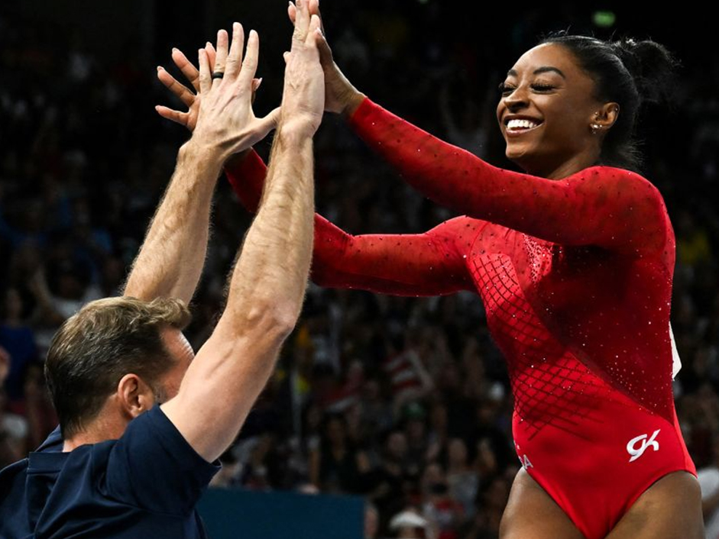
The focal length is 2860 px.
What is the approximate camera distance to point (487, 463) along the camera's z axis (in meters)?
19.2

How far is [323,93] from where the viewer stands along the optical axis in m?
6.24

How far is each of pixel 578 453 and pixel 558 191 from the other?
74 cm

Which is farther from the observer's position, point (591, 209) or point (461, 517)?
point (461, 517)

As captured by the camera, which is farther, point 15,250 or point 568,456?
point 15,250

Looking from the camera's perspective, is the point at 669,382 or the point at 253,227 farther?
the point at 669,382

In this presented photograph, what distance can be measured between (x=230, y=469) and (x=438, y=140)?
10.5 meters

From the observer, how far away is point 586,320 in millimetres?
6742

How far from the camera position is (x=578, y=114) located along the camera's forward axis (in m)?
6.97

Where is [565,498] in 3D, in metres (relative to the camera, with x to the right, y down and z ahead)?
(0.48, 0.54, 6.70)

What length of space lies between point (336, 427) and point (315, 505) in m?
6.53

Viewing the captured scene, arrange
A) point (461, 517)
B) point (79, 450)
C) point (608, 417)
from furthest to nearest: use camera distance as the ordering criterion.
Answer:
point (461, 517), point (608, 417), point (79, 450)

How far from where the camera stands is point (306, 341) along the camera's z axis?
20645mm

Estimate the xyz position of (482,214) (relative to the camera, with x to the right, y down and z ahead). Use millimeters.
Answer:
(267, -120, 6193)

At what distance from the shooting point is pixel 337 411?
19.6 meters

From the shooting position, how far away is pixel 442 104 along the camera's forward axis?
89.1 ft

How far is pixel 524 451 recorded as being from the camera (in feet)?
22.6

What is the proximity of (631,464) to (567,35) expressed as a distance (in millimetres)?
1249

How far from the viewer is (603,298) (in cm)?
671

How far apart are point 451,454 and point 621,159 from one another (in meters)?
12.2

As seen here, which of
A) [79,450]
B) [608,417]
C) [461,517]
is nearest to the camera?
[79,450]

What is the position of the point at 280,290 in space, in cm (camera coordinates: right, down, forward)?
(-16, 4, 560)

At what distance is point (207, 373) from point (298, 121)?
0.85m
